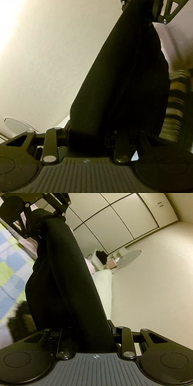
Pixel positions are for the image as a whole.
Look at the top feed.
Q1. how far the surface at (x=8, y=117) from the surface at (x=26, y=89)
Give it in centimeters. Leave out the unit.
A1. 56.8

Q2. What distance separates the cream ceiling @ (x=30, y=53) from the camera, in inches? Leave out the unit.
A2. 26.9

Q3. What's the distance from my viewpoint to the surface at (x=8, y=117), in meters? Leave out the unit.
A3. 1.123

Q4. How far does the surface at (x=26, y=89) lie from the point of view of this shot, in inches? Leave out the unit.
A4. 34.2

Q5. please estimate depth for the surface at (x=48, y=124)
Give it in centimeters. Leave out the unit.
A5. 111.0

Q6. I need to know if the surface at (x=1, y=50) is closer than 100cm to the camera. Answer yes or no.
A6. Yes.

